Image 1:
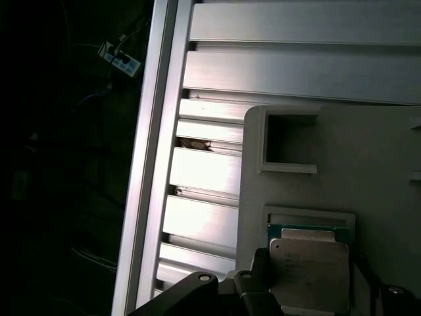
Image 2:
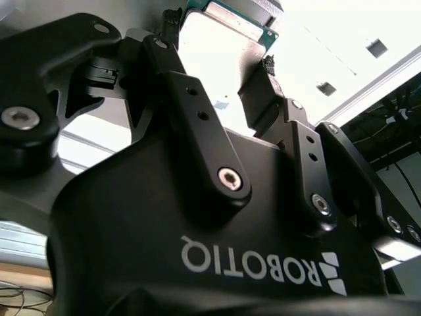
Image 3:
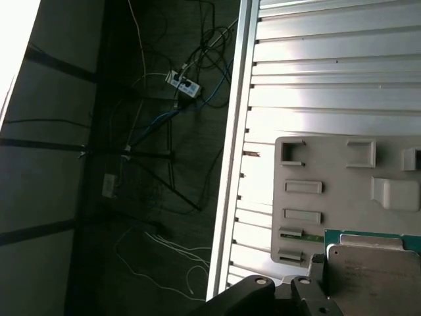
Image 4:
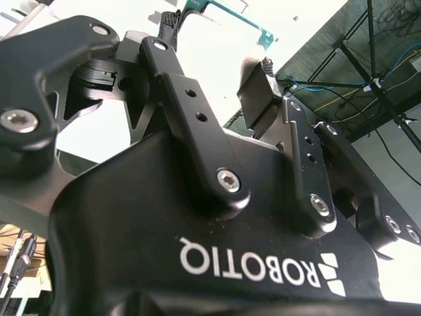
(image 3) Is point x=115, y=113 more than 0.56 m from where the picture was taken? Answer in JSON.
{"answer": true}
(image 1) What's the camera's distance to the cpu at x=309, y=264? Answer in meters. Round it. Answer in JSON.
{"answer_m": 0.11}
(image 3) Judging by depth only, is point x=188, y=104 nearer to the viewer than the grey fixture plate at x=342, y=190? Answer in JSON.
{"answer": false}
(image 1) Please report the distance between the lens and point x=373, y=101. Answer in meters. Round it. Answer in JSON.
{"answer_m": 0.17}
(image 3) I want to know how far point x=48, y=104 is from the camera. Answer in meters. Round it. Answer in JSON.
{"answer_m": 1.32}
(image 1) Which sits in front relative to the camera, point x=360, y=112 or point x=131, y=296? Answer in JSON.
{"answer": "point x=360, y=112"}
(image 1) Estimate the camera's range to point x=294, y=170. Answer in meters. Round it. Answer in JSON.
{"answer_m": 0.15}
